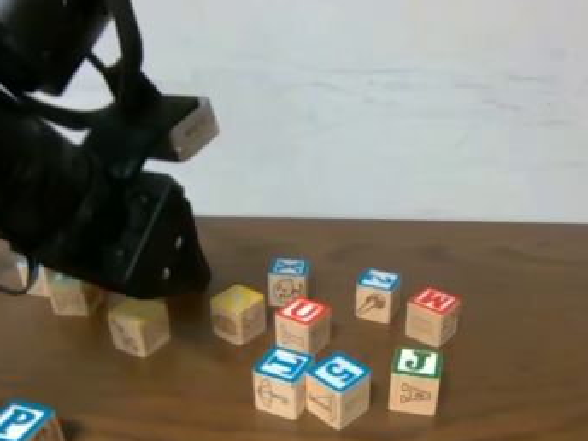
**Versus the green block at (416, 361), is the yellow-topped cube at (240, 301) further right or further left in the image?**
left

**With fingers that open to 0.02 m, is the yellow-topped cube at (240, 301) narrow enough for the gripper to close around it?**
no

